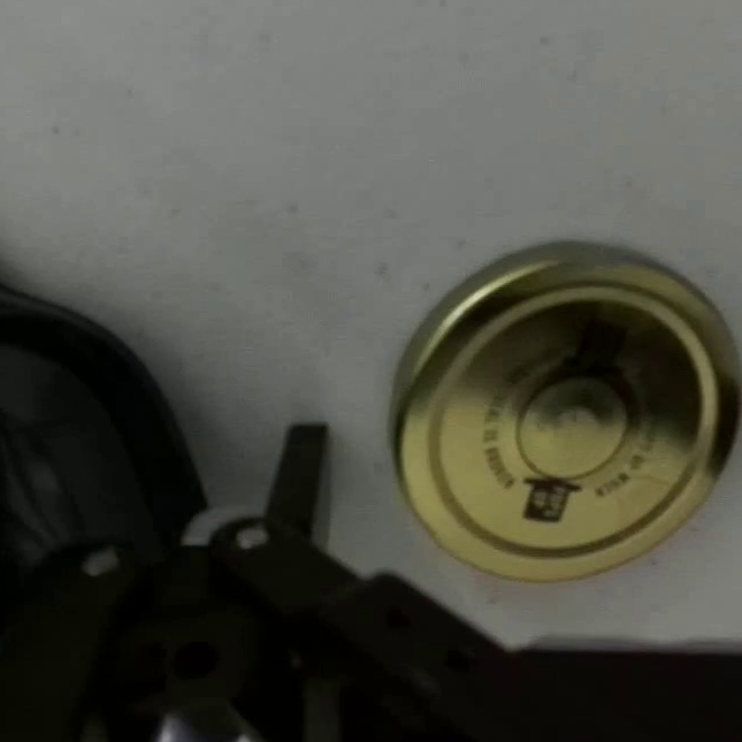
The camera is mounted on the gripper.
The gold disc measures 0.07 meters across.
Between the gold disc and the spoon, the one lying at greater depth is the gold disc.
